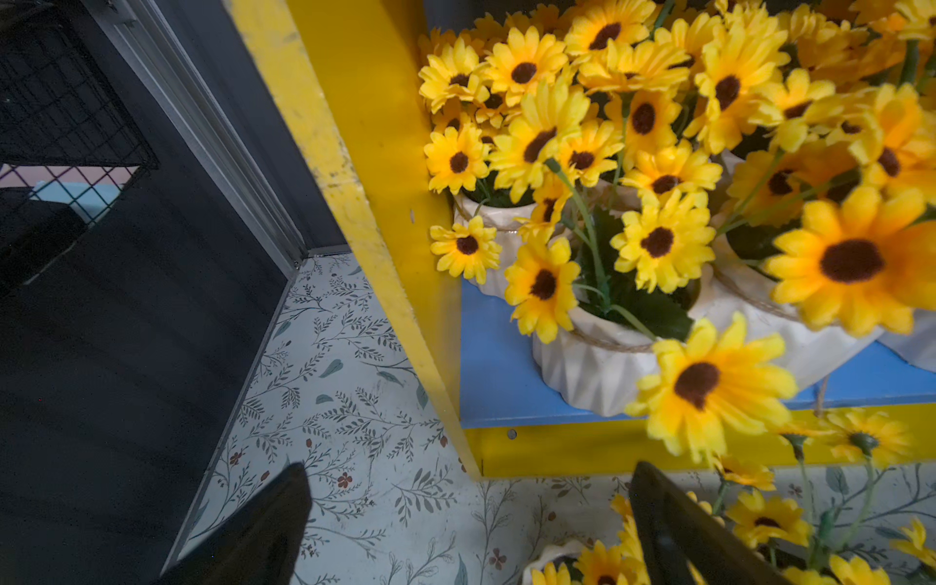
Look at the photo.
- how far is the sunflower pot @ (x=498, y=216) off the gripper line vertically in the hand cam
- 3.2 cm up
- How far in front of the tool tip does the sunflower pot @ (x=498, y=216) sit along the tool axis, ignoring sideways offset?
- 15.2 cm
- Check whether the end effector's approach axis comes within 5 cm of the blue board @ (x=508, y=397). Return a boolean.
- false
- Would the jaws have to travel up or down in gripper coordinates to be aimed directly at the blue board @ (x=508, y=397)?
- down
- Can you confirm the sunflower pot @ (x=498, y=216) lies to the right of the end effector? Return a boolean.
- true
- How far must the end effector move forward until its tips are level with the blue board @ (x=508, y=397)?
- 10.4 cm
